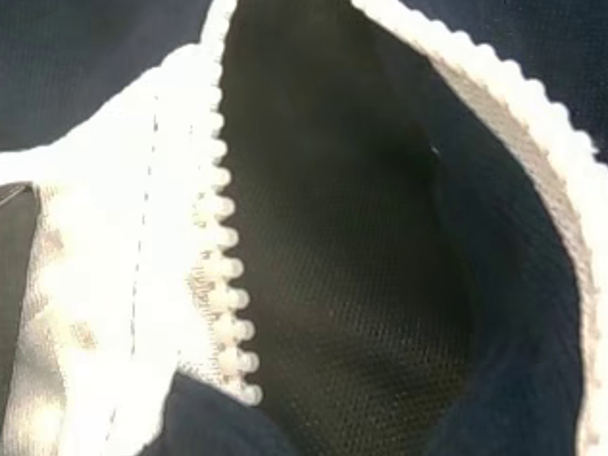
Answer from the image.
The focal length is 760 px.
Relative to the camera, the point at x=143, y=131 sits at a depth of 9.7 cm.
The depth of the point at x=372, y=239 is 9.9 cm.
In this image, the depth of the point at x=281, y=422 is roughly 9.0 cm.
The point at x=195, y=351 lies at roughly 9.2 cm from the camera.
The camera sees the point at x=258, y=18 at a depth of 10.0 cm.
